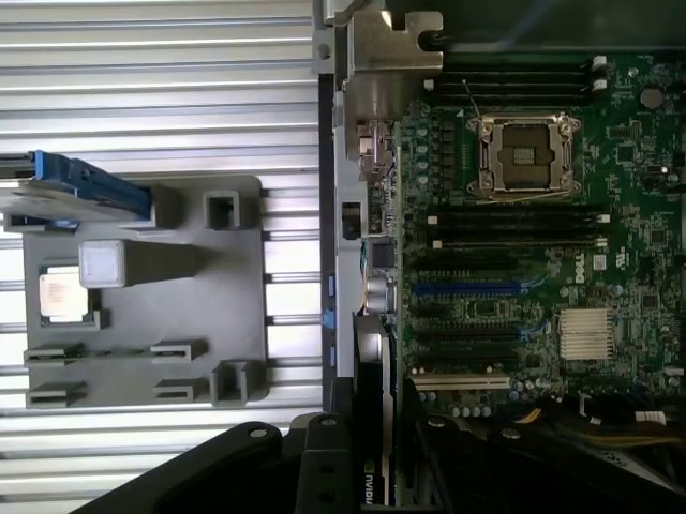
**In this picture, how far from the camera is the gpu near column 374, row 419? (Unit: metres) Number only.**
0.139

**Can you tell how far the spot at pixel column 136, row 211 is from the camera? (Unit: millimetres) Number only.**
335

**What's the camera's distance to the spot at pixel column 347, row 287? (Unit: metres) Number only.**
0.222

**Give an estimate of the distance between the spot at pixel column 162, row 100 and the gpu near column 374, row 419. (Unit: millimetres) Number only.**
367

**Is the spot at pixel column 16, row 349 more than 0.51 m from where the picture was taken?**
no

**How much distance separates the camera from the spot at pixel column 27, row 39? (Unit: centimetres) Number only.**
38.6

